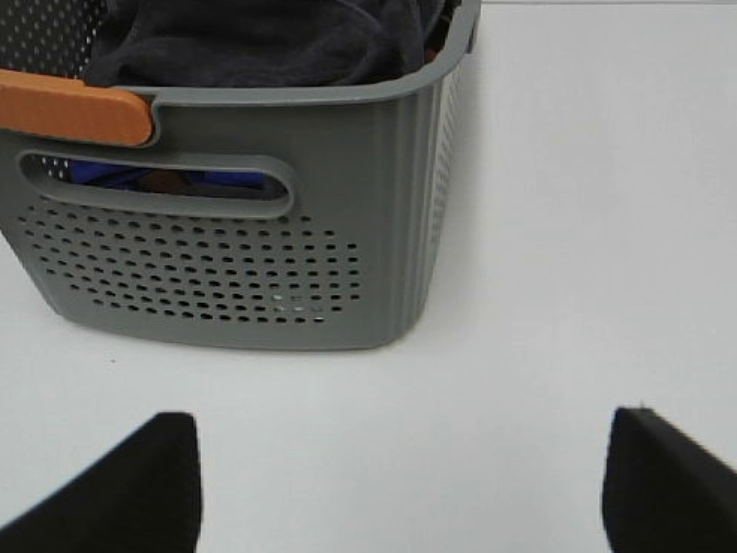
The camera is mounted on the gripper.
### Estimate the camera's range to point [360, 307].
40.3 cm, roughly.

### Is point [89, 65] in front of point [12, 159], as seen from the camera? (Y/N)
N

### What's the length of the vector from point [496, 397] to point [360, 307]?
~9.4 cm

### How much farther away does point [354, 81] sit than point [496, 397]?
Point [354, 81] sits 6.7 cm further back.

